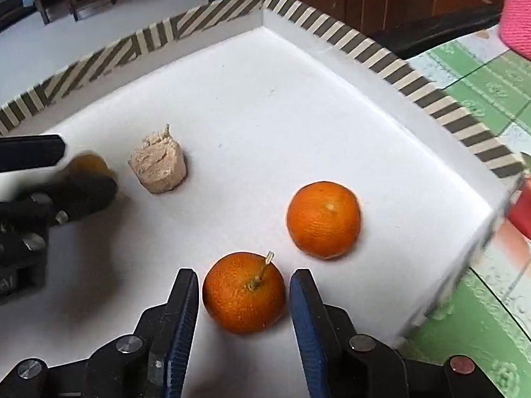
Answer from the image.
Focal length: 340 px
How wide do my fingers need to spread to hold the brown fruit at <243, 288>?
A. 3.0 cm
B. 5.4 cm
A. 3.0 cm
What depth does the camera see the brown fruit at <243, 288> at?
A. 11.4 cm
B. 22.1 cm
A. 11.4 cm
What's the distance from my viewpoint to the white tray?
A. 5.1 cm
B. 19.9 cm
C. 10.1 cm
B. 19.9 cm
